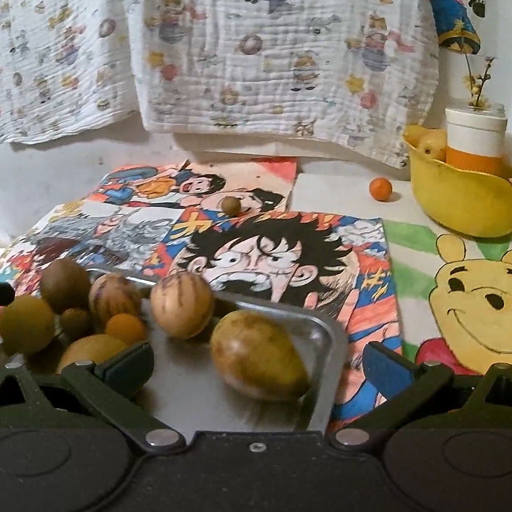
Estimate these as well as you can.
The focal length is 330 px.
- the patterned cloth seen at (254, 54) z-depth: 41.8 cm
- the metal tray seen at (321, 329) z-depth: 25.1 cm
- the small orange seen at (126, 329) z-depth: 24.0 cm
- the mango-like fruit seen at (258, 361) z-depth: 19.3 cm
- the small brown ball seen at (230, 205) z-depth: 42.6 cm
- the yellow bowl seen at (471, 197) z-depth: 30.5 cm
